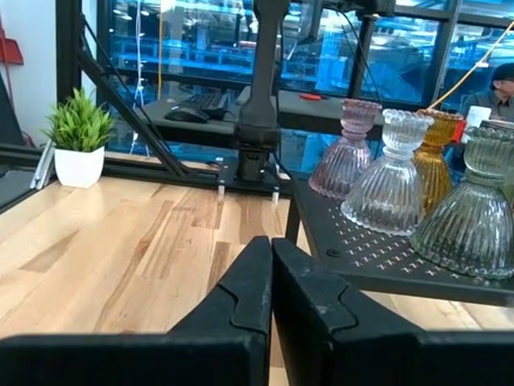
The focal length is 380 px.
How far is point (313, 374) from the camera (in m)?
0.07
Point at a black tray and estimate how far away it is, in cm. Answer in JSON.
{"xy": [371, 256], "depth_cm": 25.8}
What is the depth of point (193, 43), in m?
2.93
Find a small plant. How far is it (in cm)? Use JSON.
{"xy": [82, 122], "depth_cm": 66.1}
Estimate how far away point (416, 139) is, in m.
0.30
